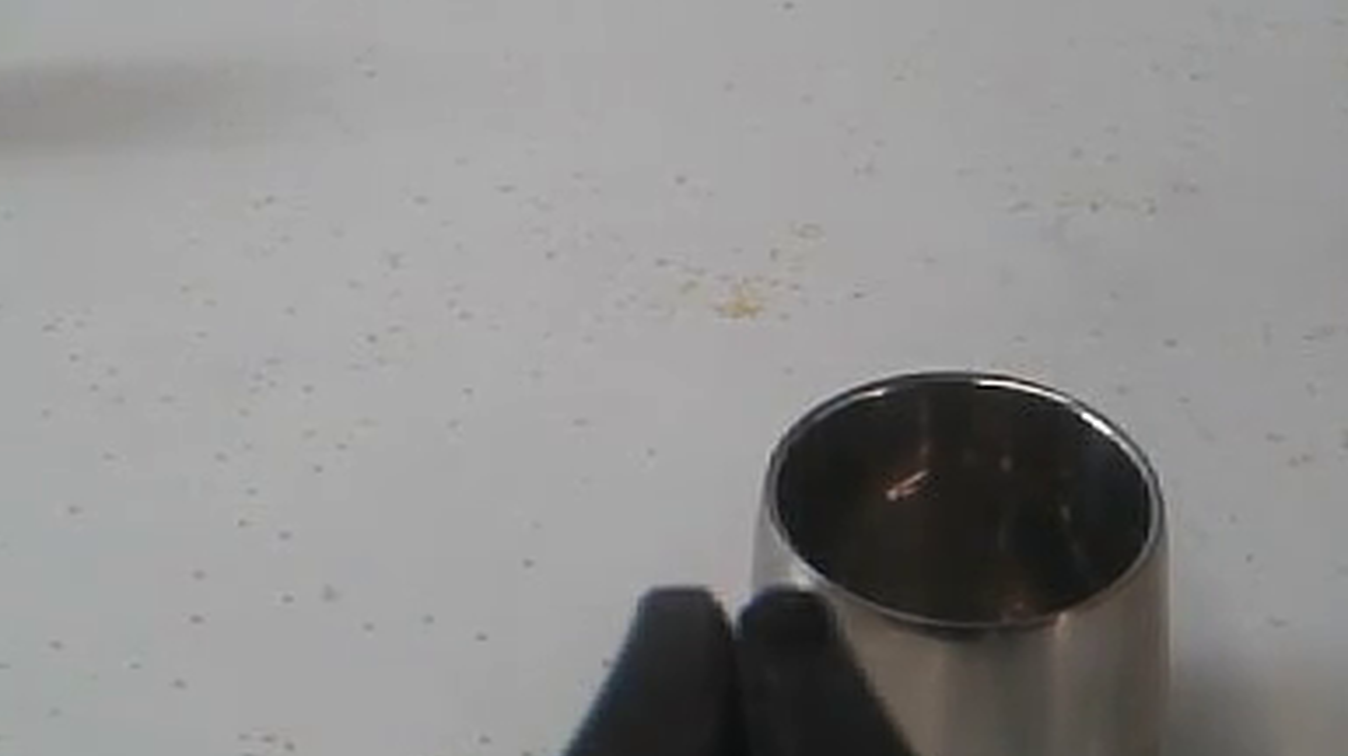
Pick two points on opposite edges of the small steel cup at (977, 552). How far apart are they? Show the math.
Physical size ≈ 8.4 cm
Edge pixels: (840, 396), (1155, 753)
Size in pixels = √((1155 - 840)² + (753 - 396)²) = 476 px
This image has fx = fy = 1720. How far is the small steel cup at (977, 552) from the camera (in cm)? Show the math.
Depth = focal length × physical size / size in pixels = 1720 × 8.4 / 476 = 30.4 cm
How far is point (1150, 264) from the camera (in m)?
0.484
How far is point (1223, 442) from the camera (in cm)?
41.3
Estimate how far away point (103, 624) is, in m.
0.374
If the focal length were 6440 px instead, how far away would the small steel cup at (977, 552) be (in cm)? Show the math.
Depth = focal length × physical size / size in pixels = 6440 × 8.4 / 476 = 113.6 cm
